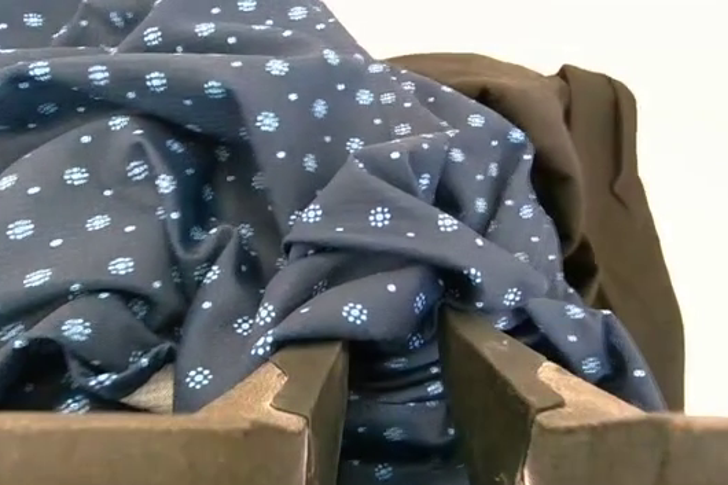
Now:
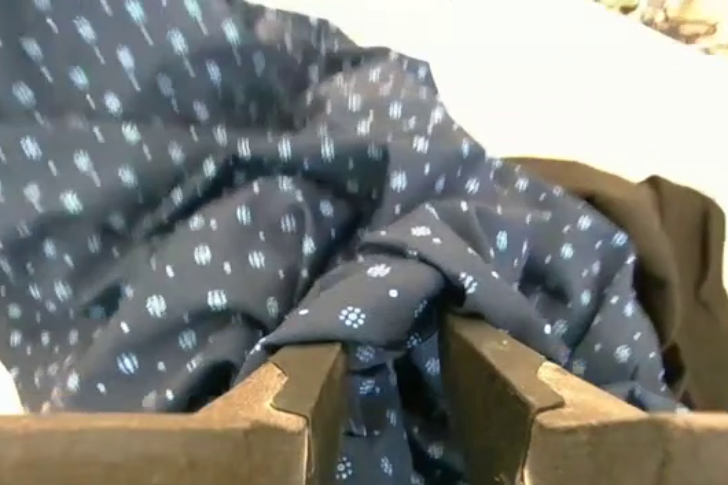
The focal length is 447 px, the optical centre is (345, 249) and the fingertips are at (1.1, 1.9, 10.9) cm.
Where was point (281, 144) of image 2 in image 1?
[93, 72]
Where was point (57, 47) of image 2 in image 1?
out of view
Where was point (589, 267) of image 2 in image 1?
[484, 171]
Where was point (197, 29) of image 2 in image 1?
out of view
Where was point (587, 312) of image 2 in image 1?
[483, 219]
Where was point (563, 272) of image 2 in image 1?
[455, 180]
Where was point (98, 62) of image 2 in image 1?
out of view
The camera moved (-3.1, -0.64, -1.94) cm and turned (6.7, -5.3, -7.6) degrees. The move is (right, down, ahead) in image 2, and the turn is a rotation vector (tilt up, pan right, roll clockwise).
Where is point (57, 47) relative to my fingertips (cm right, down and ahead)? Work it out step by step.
In image 1: out of view, so can't triangulate
Depth ≈ 15.8 cm
Right of the camera ≈ -10.4 cm
Down from the camera ≈ -7.3 cm
From the fingertips = (right, down, depth) - fingertips = (-10.4, -7.3, 15.8) - (1.1, 1.9, 10.9) = (-11.5, -9.2, 4.9) cm
If I closed now, would that point be between the fingertips? no
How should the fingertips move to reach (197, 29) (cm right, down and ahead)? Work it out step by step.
In image 1: out of view, so can't triangulate
Depth ≈ 16.4 cm
Right of the camera = (x - centre x) * depth / focal length = (197 - 345) * 16.4 / 447 = -5.4 cm
Down from the camera = (y - centre y) * depth / focal length = (29 - 249) * 16.4 / 447 = -8.1 cm
From the fingertips = (right, down, depth) - fingertips = (-5.4, -8.1, 16.4) - (1.1, 1.9, 10.9) = (-6.5, -10.0, 5.5) cm
If I closed now, would that point be between the fingertips? no
